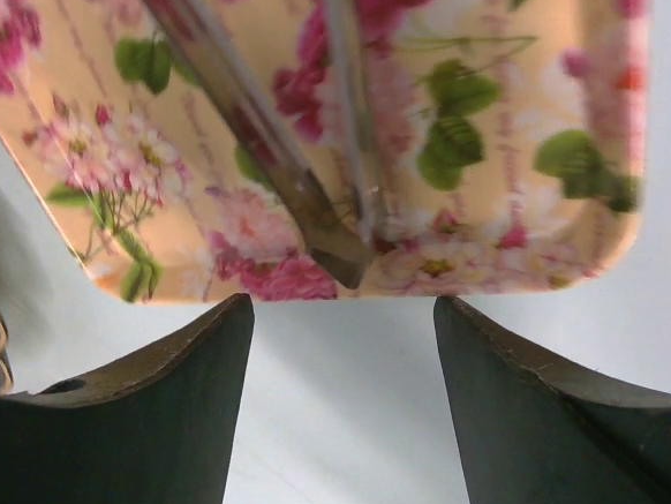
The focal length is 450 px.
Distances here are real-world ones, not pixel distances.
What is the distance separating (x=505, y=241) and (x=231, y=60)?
3.78 inches

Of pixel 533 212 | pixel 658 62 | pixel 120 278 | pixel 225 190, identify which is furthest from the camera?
pixel 120 278

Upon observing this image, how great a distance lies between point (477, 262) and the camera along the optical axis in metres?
0.132

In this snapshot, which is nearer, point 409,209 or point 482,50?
point 482,50

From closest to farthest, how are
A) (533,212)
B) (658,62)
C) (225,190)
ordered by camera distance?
(658,62) → (533,212) → (225,190)

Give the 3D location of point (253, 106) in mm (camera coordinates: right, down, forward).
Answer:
(-24, -42, 131)

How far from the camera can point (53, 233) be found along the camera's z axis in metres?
0.222

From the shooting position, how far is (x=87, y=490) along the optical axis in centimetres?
6.1

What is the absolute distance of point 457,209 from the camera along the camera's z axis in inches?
5.28

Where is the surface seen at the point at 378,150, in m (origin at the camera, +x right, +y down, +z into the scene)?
(0.013, -0.030, 0.132)

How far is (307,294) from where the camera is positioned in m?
0.155

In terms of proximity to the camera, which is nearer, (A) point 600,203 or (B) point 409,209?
(A) point 600,203

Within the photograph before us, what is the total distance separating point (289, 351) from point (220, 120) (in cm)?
10.6

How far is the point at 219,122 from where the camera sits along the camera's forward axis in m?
0.150

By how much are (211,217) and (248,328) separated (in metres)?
0.052

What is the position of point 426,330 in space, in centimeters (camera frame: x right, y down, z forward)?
(3.4, 3.0, 17.1)

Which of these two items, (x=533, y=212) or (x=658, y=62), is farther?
(x=533, y=212)

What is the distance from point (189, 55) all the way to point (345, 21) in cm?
5.0

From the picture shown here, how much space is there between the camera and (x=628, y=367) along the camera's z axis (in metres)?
0.148

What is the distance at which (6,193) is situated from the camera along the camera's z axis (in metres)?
0.218

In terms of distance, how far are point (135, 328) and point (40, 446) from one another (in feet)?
0.663

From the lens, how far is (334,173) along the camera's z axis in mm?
142

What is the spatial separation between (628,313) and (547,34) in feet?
0.293
